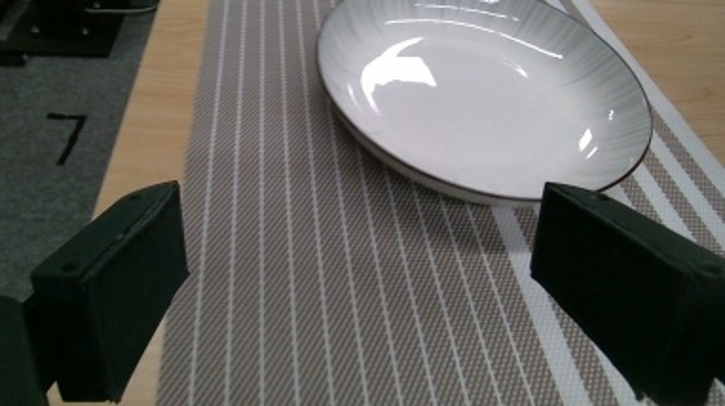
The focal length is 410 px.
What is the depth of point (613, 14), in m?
0.327
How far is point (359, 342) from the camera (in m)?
0.163
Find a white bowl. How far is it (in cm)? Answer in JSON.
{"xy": [486, 93], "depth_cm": 25.5}
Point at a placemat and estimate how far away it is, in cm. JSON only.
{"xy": [359, 298], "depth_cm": 17.3}
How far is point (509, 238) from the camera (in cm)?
19.6
